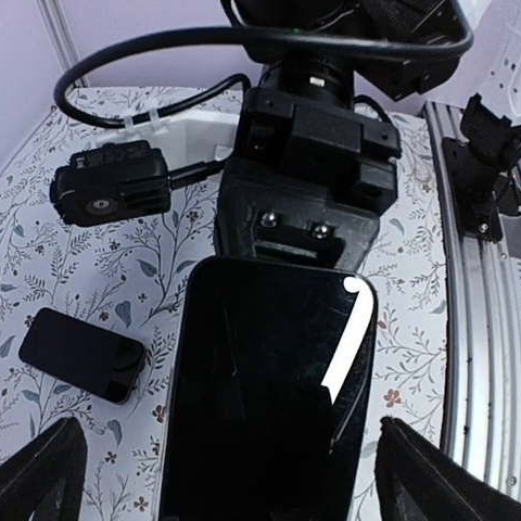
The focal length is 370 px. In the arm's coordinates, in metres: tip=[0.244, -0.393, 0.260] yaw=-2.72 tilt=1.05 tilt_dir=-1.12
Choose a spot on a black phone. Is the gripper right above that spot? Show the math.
Black phone: at (90, 357)
Going straight down, the gripper lands at: (233, 449)
Offset right in the picture ≈ -0.161 m
Offset up in the picture ≈ 0.108 m
Picture right, in the arm's axes = (cos(yaw), sin(yaw)) = (cos(-2.72), sin(-2.72)) = (-0.912, -0.409)
Picture up, in the arm's axes = (-sin(yaw), cos(yaw)) = (0.409, -0.912)
Move = offset right * picture right + offset up * picture up = -0.161 * (-0.912, -0.409) + 0.108 * (0.409, -0.912) = (0.191, -0.033) m
New position = tip + move = (0.244, -0.393) + (0.191, -0.033) = (0.435, -0.426) m
Distance to move = sqrt(0.191^2 + (-0.033)^2) = 0.194 m
Lined up (within 0.02 m)? 0.194 >= 0.02, so no
